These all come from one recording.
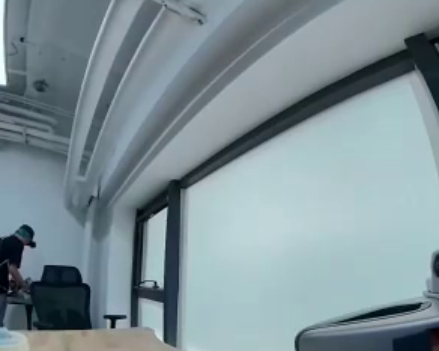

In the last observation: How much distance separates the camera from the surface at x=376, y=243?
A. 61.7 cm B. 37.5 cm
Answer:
A. 61.7 cm
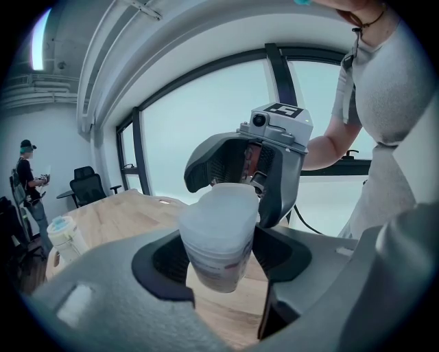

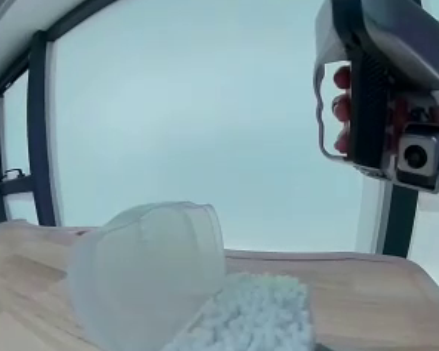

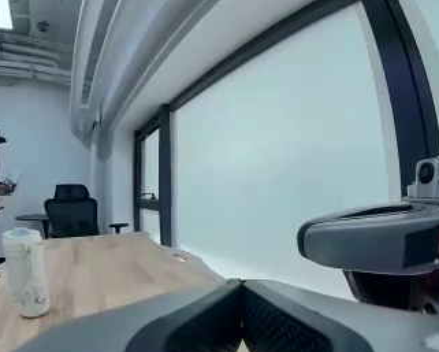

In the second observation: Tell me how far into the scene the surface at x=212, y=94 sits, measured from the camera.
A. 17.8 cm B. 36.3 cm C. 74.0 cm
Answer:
C. 74.0 cm
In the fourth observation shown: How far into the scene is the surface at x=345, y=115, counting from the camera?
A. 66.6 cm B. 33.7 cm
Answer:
A. 66.6 cm
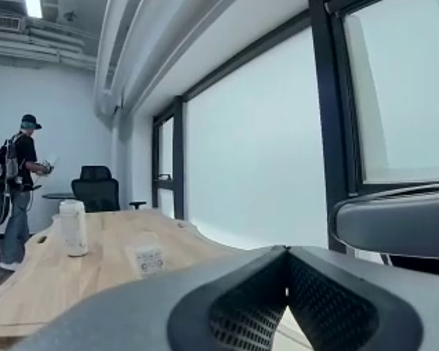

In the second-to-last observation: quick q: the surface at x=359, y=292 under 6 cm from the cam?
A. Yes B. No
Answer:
B. No
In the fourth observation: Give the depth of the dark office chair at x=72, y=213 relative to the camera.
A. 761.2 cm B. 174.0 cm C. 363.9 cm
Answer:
B. 174.0 cm
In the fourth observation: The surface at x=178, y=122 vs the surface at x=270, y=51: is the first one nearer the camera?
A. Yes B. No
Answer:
B. No
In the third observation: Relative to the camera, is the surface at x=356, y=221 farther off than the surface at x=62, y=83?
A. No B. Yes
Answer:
A. No
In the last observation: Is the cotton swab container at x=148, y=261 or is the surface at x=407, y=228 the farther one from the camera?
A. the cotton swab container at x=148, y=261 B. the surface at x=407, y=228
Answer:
A. the cotton swab container at x=148, y=261
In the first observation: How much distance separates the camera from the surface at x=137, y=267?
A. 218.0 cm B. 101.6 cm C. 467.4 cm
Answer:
A. 218.0 cm
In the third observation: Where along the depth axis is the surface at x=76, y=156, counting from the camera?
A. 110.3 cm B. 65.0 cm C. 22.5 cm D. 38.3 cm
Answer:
A. 110.3 cm
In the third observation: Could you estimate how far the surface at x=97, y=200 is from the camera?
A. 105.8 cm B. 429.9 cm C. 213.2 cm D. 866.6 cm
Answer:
A. 105.8 cm
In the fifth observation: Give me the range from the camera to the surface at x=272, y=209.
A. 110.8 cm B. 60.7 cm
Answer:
A. 110.8 cm
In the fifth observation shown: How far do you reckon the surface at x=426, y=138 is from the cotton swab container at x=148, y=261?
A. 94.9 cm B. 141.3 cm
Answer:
A. 94.9 cm
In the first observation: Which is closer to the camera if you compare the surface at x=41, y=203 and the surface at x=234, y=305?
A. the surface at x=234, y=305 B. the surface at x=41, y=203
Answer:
A. the surface at x=234, y=305
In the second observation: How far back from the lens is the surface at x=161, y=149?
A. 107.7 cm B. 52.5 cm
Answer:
A. 107.7 cm
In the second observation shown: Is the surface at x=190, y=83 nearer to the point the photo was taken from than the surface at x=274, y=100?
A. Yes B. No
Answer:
B. No
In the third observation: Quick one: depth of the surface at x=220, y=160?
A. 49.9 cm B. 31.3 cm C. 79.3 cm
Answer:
C. 79.3 cm
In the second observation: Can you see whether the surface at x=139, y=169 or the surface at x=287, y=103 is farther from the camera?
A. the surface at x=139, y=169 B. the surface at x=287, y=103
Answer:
A. the surface at x=139, y=169
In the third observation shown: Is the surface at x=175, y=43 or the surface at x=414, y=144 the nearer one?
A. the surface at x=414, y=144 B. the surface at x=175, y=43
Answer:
A. the surface at x=414, y=144
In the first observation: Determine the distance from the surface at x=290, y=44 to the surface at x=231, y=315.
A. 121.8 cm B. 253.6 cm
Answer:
A. 121.8 cm
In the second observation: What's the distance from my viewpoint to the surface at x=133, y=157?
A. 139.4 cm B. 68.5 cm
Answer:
A. 139.4 cm
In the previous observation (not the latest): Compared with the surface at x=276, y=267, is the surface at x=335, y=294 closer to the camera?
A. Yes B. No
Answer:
A. Yes
